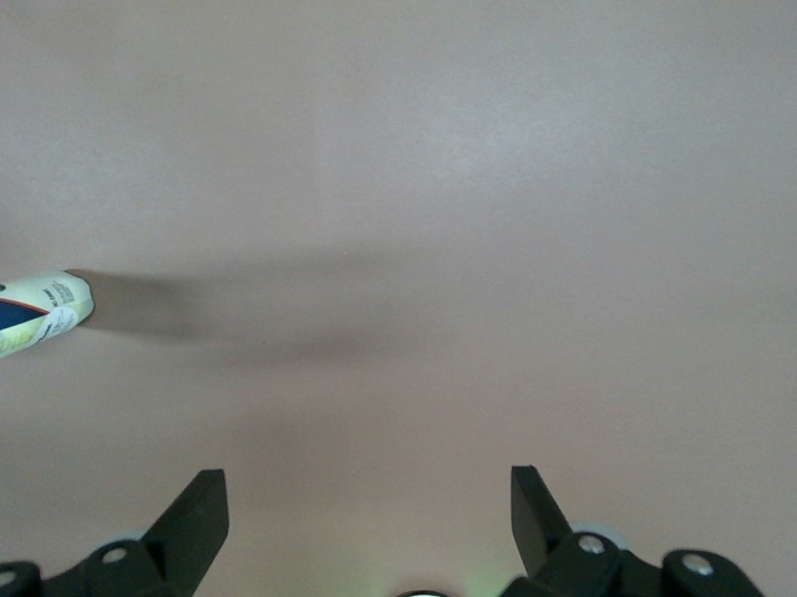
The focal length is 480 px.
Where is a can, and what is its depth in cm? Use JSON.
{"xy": [42, 305], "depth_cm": 49.5}
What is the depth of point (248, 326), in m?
0.602
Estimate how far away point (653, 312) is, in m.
0.590
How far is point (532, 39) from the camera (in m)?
0.523
